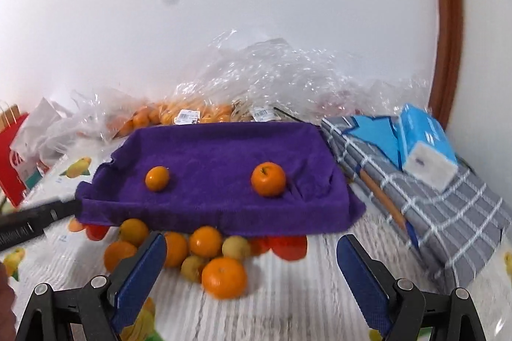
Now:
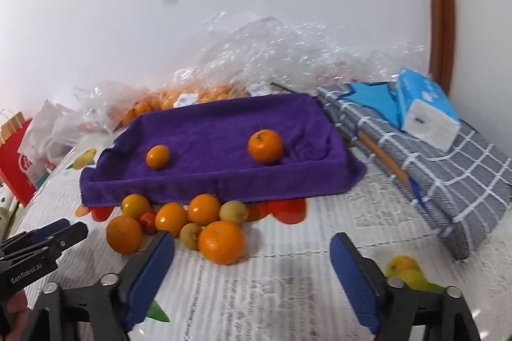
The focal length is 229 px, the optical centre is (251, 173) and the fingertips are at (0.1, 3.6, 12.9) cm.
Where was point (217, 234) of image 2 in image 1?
[220, 272]
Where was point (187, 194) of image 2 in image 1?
[188, 224]
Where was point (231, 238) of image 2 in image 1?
[233, 275]
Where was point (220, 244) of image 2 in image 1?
[222, 281]
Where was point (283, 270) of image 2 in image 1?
[282, 306]
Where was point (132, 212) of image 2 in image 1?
[131, 238]
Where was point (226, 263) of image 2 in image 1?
[227, 298]
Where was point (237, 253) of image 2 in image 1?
[239, 290]
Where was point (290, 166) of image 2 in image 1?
[294, 205]
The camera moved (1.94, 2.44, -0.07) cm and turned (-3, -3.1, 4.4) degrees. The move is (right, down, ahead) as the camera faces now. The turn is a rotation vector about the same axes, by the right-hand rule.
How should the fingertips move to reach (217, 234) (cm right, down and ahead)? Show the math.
Same point in image 1: (220, 272)
Lens distortion: too large to triangulate
Estimated depth ≈ 18.6 cm
Right of the camera ≈ -2.8 cm
Down from the camera ≈ 5.1 cm
Offset = (right, down, depth) − fingertips = (-2.8, 5.1, 18.6) − (0.1, 3.6, 12.9) = (-2.9, 1.5, 5.7) cm
Would closing now pinch that exact spot? no
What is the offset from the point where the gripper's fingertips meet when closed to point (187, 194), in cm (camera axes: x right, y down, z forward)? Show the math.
Same point in image 1: (188, 224)
Lens distortion: too large to triangulate
Estimated depth ≈ 24.3 cm
Right of the camera ≈ -7.0 cm
Down from the camera ≈ 2.3 cm
Offset = (right, down, depth) − fingertips = (-7.0, 2.3, 24.3) − (0.1, 3.6, 12.9) = (-7.1, -1.3, 11.4) cm
Would closing now pinch that exact spot? no
